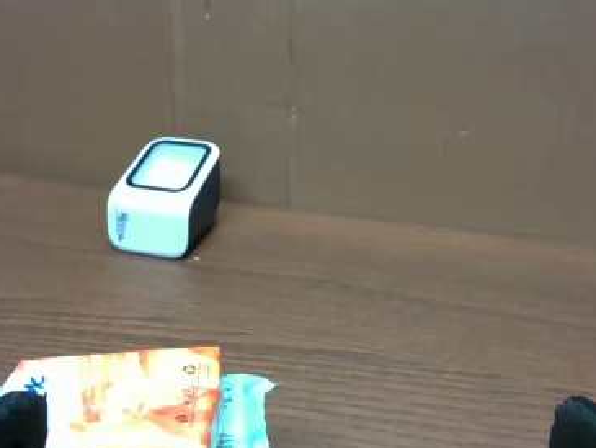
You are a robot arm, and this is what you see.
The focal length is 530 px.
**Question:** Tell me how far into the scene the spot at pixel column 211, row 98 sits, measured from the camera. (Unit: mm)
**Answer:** 631 mm.

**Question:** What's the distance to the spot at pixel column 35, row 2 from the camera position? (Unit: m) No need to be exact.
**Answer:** 0.64 m.

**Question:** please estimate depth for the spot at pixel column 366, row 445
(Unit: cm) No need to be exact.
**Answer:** 32 cm.

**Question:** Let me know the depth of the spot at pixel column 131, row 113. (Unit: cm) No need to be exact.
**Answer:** 67 cm.

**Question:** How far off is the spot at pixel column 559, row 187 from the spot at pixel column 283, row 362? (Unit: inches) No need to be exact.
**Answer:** 15 in.

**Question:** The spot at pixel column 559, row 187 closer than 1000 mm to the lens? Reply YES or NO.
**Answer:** YES.

